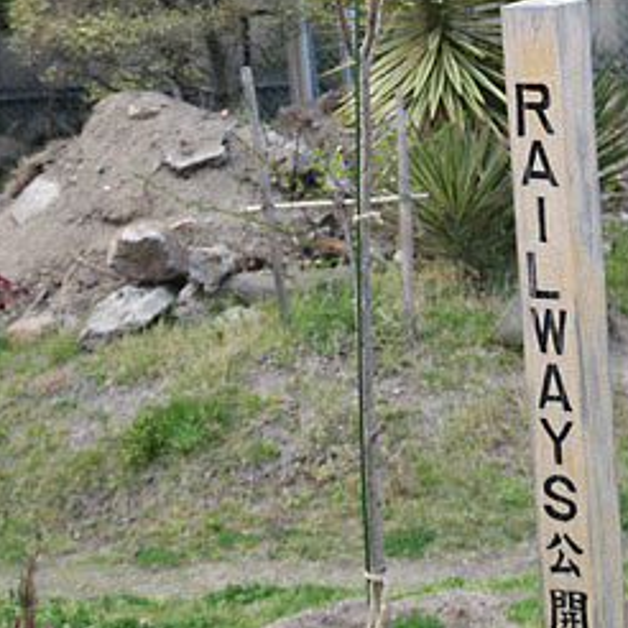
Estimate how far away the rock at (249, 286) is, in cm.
895.3
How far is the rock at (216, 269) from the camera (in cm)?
906.2
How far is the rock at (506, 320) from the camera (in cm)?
818.0
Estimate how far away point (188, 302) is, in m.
8.906
